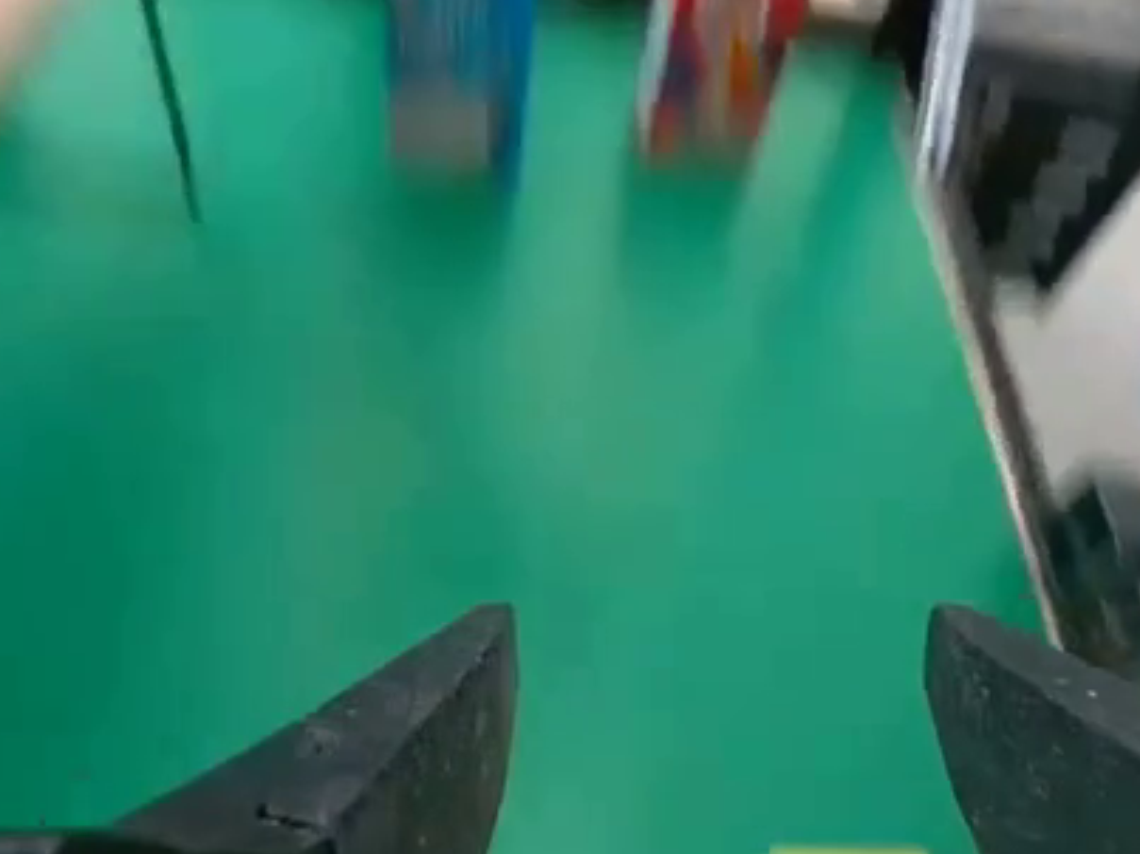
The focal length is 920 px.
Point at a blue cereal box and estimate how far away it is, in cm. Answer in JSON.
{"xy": [454, 145], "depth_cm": 49.1}
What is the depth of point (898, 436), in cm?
45.9
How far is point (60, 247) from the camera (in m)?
0.43
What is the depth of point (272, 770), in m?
0.07
